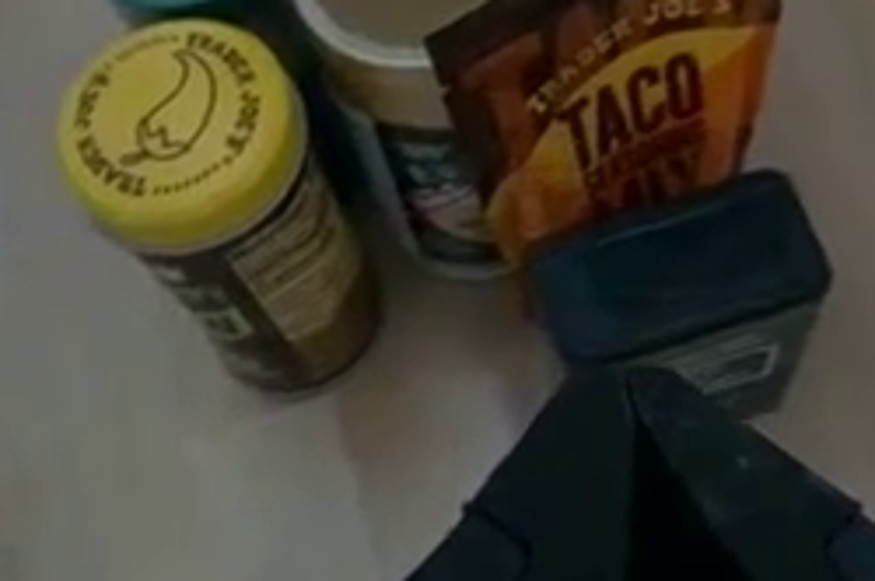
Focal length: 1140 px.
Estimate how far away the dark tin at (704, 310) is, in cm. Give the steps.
Physical size ~ 5.8 cm
Opposite edges: (561, 359), (826, 269)
Size in pixels = sqrt((826 - 561)**2 + (359 - 269)**2) = 280 px
Depth = focal length * physical size / size in pixels = 1140 * 5.8 / 280 = 23.6 cm
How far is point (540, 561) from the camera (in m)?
0.066
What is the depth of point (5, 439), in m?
0.315
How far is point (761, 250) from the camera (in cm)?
23.6
